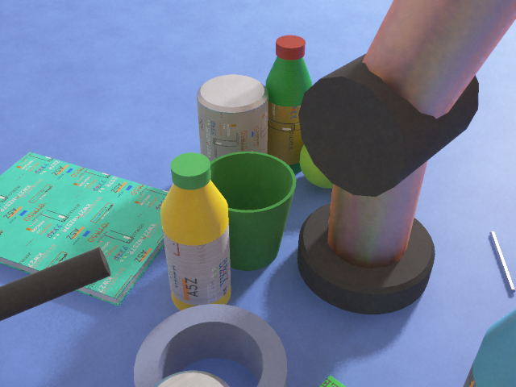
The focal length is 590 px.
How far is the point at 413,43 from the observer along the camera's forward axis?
14.50 inches

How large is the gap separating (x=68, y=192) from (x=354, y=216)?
31.9 cm

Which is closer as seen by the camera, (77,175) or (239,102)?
(239,102)

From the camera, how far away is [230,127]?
0.588 metres

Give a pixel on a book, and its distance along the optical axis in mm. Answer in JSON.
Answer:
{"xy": [78, 222], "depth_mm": 594}

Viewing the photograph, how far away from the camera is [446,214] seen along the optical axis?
2.040ft

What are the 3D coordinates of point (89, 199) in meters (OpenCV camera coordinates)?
(-0.178, 0.006, 0.621)

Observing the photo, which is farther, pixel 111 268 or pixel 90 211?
pixel 90 211

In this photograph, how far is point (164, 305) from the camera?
526mm

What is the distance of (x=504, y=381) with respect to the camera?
0.311 meters

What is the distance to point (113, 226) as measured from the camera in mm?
588

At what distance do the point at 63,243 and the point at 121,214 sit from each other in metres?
0.065

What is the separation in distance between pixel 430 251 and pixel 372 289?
0.073 m

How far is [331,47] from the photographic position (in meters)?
0.924

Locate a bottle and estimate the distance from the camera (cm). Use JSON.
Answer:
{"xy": [196, 235], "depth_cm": 45.4}

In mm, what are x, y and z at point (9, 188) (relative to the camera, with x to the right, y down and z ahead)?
(-269, -6, 634)

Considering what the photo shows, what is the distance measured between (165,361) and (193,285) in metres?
0.071

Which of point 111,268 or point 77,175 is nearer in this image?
point 111,268

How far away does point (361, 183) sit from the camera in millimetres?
438
